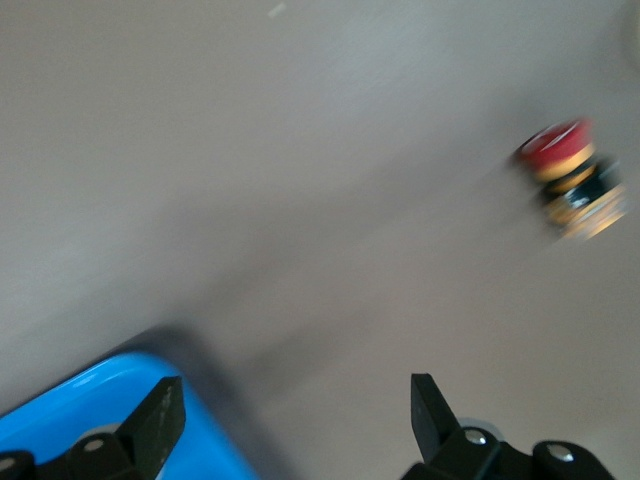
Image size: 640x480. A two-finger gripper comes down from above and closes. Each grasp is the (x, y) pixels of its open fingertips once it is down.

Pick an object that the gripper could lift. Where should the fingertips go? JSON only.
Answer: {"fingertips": [[530, 201], [601, 158]]}

